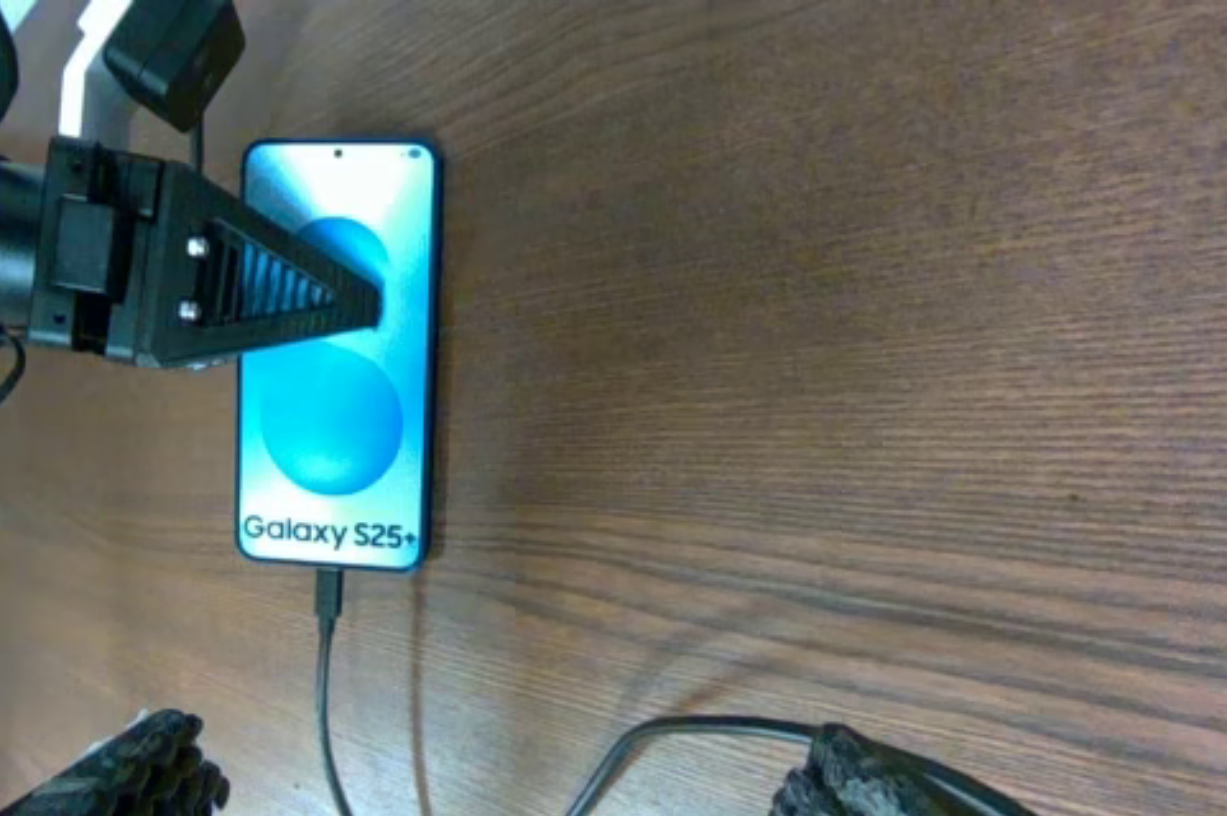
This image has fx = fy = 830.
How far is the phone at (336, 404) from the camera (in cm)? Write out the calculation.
Physical size ~ 15.9 cm
Edge pixels: (333, 563), (342, 140)
Apparent size = sqrt((342 - 333)**2 + (563 - 140)**2) = 423 px
Depth = focal length * physical size / apparent size = 830 * 15.9 / 423 = 31.2 cm
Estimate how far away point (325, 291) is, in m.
0.290
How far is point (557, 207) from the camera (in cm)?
27.0
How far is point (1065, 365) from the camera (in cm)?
17.0
